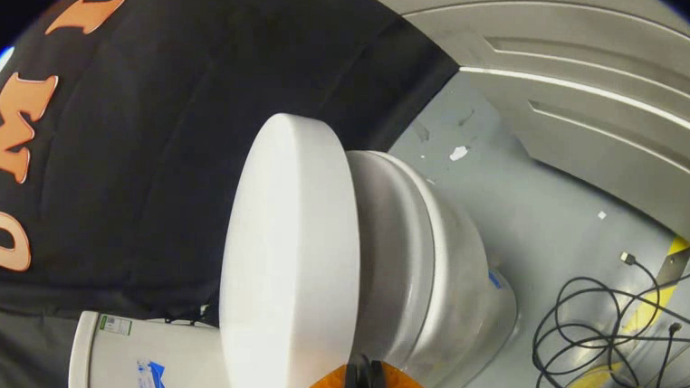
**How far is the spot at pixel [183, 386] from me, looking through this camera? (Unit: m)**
0.351 metres

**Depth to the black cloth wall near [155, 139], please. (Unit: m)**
0.734 metres

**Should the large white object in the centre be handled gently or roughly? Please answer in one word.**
Gently

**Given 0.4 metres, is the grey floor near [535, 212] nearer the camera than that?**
no

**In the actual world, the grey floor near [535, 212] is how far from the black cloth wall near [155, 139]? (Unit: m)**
0.999 metres

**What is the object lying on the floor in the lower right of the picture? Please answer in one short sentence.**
It is a loosely coiled black cable.

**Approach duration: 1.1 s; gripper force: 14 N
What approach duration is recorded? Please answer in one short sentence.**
The recorded approach duration is 1.1 s.

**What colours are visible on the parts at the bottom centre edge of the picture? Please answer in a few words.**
Orange and black

